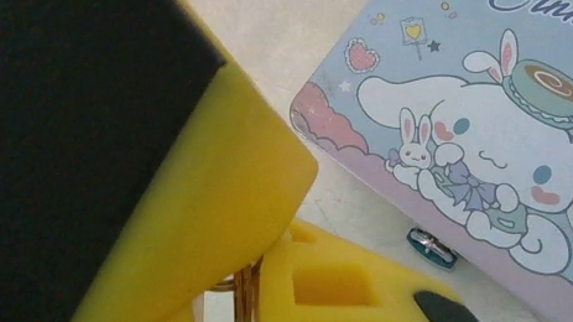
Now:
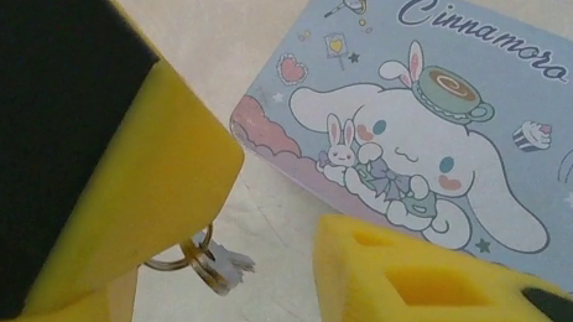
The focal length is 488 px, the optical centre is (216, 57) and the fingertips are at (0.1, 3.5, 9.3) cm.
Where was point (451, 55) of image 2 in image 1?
[553, 47]
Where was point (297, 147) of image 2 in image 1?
[364, 143]
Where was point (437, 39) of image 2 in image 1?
[536, 28]
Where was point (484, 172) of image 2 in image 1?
out of view
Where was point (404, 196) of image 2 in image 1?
[488, 207]
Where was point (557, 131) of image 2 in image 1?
out of view
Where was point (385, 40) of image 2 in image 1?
[472, 27]
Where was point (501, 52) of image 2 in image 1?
out of view
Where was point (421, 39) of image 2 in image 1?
[516, 27]
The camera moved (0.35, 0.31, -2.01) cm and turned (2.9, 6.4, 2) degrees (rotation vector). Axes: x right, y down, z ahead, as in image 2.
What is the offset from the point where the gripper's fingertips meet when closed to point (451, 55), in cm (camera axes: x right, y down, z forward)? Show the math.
In image 1: (553, 47)
Lens distortion: small, but there's too little parallax to triangulate reliably
Estimated depth ≈ 24.6 cm
Right of the camera = (x - centre x) * depth / focal length = (451 - 216) * 24.6 / 488 = 11.8 cm
Down from the camera = (y - centre y) * depth / focal length = (55 - 57) * 24.6 / 488 = -0.1 cm
Offset = (right, down, depth) - fingertips = (11.8, -0.1, 24.6) - (0.1, 3.5, 9.3) = (11.7, -3.6, 15.3) cm
Between the fingers? no
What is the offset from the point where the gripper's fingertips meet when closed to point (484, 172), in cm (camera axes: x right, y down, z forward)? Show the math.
In image 1: out of view, so can't triangulate
Estimated depth ≈ 22.0 cm
Right of the camera ≈ 12.2 cm
Down from the camera ≈ 5.3 cm
Offset = (right, down, depth) - fingertips = (12.2, 5.3, 22.0) - (0.1, 3.5, 9.3) = (12.1, 1.8, 12.7) cm
Between the fingers? no
